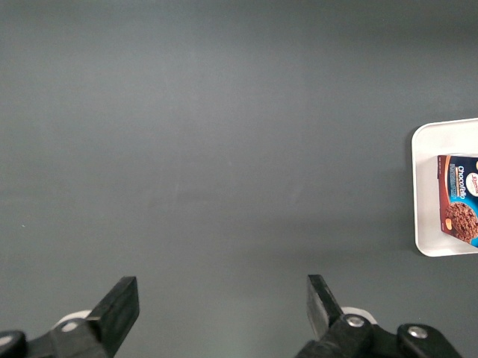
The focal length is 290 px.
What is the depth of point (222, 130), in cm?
57.0
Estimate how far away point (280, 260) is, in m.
0.599
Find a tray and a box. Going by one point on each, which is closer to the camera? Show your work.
Tray: at (434, 139), depth ≈ 55.1 cm
Box: at (457, 168), depth ≈ 49.8 cm
Comparison: 49.8 < 55.1
Closer to the camera: box
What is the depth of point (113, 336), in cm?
12.1
